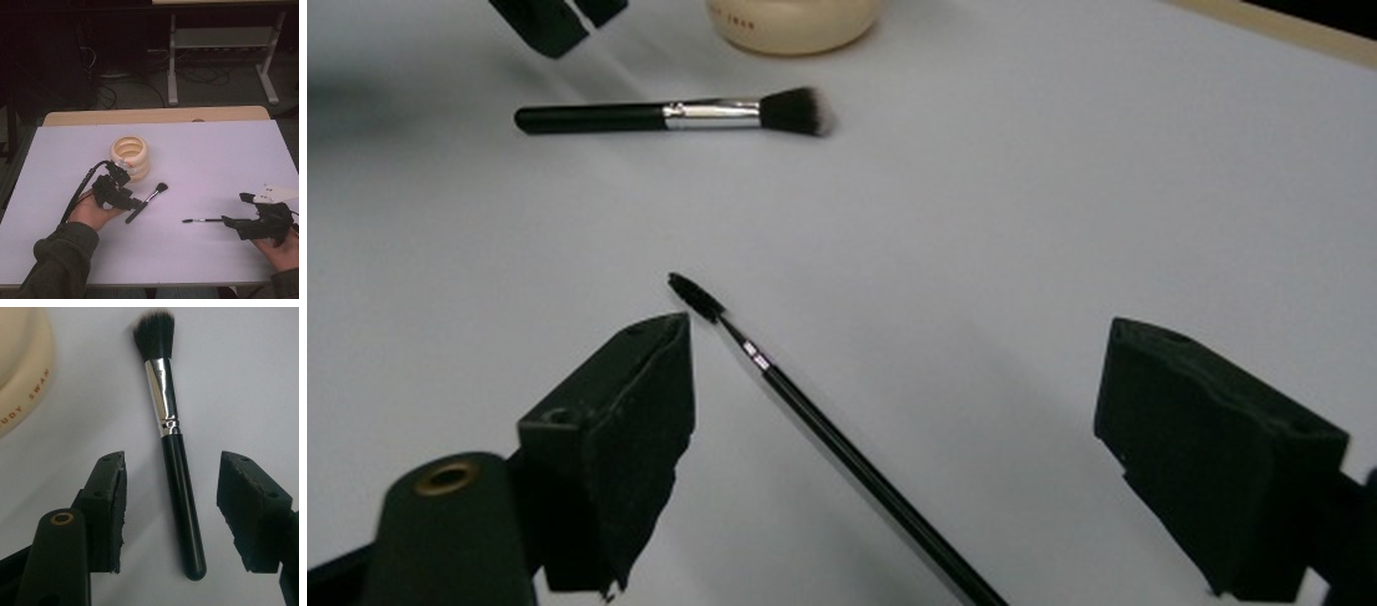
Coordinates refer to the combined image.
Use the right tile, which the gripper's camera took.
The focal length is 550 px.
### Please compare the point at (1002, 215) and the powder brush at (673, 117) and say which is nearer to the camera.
point at (1002, 215)

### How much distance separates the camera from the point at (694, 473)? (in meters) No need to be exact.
0.16

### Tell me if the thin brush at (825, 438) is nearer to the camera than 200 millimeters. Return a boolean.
True

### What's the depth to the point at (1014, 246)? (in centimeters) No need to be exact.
21

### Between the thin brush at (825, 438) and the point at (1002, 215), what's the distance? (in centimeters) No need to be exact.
12

